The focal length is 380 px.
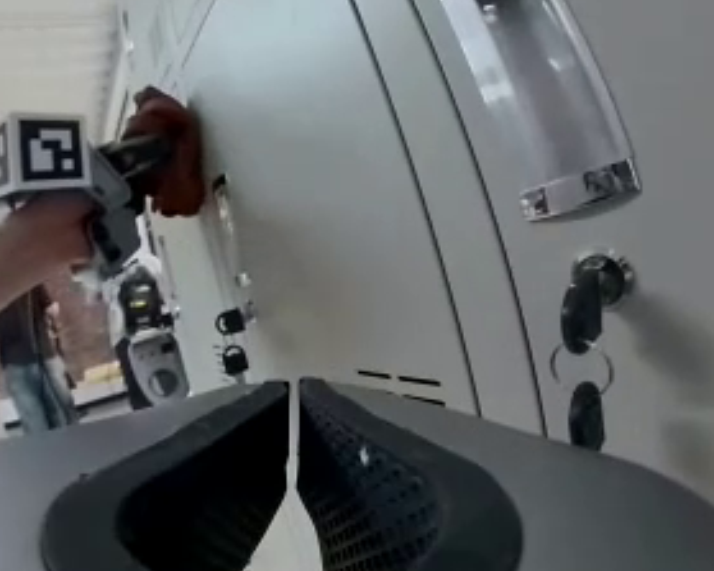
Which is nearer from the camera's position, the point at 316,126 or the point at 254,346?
the point at 316,126

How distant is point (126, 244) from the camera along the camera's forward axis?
326mm

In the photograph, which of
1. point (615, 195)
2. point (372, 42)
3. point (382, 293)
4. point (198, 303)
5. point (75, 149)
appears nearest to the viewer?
point (615, 195)

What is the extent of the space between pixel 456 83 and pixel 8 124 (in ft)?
1.016

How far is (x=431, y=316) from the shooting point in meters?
0.192

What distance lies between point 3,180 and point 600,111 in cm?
36.6

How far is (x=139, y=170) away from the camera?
33.0 cm

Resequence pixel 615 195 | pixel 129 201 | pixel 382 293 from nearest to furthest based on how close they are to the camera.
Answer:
1. pixel 615 195
2. pixel 382 293
3. pixel 129 201

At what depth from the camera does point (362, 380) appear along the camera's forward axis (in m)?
0.249

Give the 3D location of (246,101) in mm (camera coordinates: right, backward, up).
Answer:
(-83, -268, 142)

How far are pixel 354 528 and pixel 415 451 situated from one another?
0.030m

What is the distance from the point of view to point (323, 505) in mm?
103

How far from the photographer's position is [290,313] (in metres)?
0.298

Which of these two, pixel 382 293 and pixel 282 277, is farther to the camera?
pixel 282 277

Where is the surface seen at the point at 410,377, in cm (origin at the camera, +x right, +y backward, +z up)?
(2.9, -21.5, -5.0)

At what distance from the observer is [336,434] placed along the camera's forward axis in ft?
0.305

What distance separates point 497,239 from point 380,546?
0.379 ft

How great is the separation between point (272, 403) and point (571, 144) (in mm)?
124

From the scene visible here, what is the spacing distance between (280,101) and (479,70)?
14.8 cm

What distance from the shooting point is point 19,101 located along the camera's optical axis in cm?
190.4

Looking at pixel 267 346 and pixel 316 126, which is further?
pixel 267 346

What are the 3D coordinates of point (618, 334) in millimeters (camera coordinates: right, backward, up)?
(91, -130, -20)

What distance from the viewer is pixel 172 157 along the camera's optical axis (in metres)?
0.355
